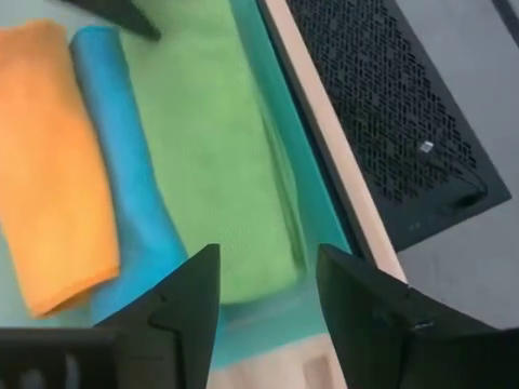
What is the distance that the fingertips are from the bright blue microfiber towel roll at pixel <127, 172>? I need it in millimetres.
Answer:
147 mm
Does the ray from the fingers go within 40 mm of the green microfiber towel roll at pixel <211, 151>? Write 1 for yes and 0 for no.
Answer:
1
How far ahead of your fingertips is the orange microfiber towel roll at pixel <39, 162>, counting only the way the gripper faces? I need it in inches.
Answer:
4.3 in
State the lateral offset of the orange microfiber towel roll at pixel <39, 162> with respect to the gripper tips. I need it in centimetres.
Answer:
13.0 cm to the left
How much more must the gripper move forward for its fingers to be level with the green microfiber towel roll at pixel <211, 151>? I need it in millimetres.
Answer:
119 mm
